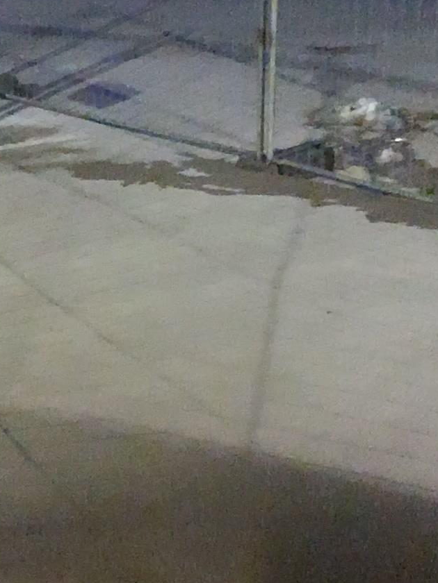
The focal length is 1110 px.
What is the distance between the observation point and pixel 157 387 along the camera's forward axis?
11.5 ft

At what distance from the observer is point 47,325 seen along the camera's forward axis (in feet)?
13.4

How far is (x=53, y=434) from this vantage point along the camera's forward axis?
319 cm

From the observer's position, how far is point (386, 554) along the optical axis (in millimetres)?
2545

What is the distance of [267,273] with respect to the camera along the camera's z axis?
15.3 ft

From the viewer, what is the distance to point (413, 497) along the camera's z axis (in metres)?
2.81

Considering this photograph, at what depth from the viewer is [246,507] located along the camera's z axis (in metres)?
2.76
